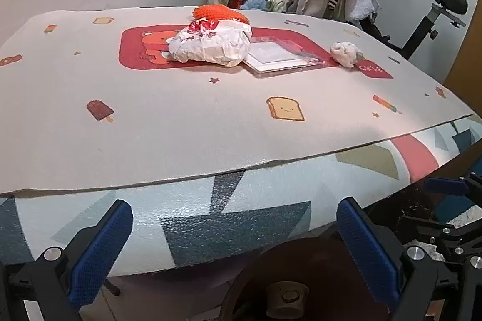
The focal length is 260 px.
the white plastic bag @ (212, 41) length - 11.0 cm.
